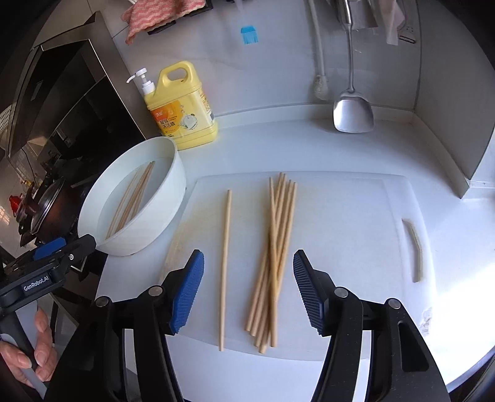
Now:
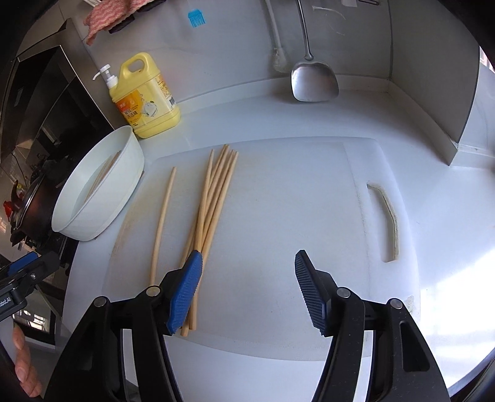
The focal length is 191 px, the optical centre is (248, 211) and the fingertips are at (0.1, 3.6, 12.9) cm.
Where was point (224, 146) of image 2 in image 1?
[281, 175]
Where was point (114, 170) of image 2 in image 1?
[164, 188]
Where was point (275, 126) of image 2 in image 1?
[321, 156]
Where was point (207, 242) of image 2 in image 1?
[281, 269]
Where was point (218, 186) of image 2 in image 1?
[284, 216]
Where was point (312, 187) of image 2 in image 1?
[361, 221]
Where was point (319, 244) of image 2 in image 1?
[367, 268]
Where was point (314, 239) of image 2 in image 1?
[364, 264]
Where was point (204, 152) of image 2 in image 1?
[257, 178]
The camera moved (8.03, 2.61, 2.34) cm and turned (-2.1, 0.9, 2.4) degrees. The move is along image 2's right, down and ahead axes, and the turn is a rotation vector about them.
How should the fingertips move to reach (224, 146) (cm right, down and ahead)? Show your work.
Match in image 1: (281, 175)
Lens distortion: small
With the camera's turn undone = (281, 175) rotated by (2.1, -0.9, -2.4) degrees = (276, 167)
Disparity in x = 276 - 224 = 52 px
Pixels from centre = 276 - 248 = 28 px
Depth = (focal length × move right - pixels from centre × move ahead) / disparity = (191 × 8.03 - 28 × 2.34) / 52 = (1533.73 - 65.52) / 52 = 1468.21 / 52 = 28.2 cm
Right of the camera ≈ -3.8 cm
Down from the camera ≈ -9.9 cm
From the fingertips = (right, down, depth) - fingertips = (-3.8, -9.9, 28.2) - (0.1, 3.6, 12.9) = (-3.9, -13.5, 15.3) cm
Between the fingers? no
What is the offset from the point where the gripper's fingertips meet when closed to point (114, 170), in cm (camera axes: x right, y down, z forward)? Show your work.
Match in image 1: (164, 188)
Lens distortion: too large to triangulate
Depth by eye ≈ 24.6 cm
Right of the camera ≈ -21.7 cm
Down from the camera ≈ -6.5 cm
From the fingertips = (right, down, depth) - fingertips = (-21.7, -6.5, 24.6) - (0.1, 3.6, 12.9) = (-21.8, -10.1, 11.7) cm
Between the fingers? no
